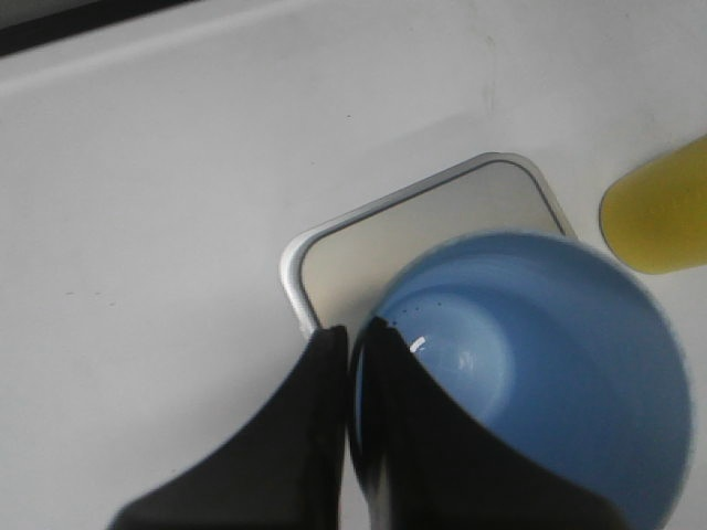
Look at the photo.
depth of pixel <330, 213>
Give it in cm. 30.1 cm.
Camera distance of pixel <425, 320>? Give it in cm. 19.6 cm.
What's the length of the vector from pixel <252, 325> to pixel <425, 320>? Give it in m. 0.119 m.
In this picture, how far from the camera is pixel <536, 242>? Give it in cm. 17.4 cm.
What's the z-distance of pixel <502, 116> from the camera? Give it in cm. 32.9 cm.
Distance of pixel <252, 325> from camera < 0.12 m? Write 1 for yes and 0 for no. 0
